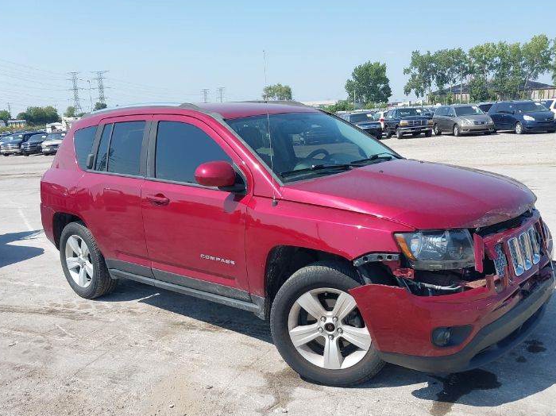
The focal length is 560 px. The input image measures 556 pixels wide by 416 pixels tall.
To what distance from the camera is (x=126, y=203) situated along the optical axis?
4.85 metres

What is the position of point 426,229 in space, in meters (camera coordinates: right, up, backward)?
(0.84, -0.12, -3.18)

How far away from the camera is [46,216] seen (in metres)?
6.04

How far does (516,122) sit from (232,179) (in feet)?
89.3

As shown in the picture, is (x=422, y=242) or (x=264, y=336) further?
(x=264, y=336)

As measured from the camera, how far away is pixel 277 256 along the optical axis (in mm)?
3885

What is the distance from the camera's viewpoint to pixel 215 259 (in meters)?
4.20

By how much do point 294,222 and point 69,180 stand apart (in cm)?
298

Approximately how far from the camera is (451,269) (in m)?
3.20

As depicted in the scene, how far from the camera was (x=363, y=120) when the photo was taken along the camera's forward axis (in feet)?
105

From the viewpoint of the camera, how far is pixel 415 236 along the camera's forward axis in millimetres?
3192

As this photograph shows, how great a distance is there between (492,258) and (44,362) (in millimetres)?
3343

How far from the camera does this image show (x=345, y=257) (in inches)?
133

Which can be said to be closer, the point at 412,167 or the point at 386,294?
the point at 386,294

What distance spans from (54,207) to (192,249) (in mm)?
2231

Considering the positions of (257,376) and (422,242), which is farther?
(257,376)

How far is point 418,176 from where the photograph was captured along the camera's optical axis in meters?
3.95

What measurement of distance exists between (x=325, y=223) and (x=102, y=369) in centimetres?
204

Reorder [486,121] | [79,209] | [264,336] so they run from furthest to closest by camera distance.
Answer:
[486,121], [79,209], [264,336]

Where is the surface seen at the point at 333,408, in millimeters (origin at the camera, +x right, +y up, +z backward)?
(342, -1224, -3420)

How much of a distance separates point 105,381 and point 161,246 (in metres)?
1.15

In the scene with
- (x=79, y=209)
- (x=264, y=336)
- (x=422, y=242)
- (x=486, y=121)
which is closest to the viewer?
(x=422, y=242)

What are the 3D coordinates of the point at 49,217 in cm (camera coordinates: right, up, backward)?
(-241, -10, -600)
